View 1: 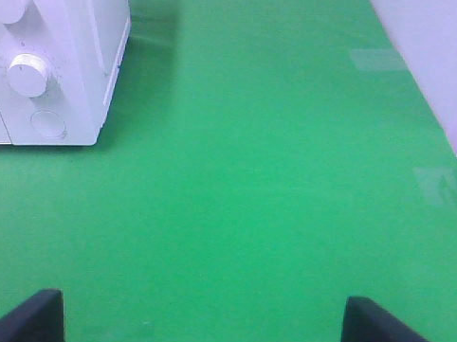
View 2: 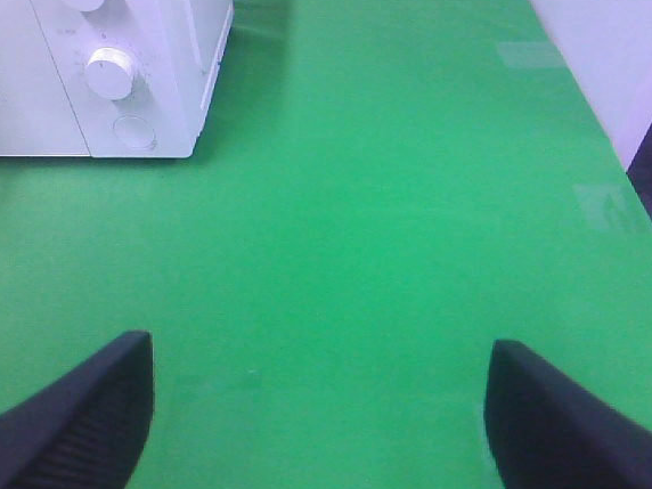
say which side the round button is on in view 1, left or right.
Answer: Left.
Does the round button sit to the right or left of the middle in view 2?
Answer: Left.
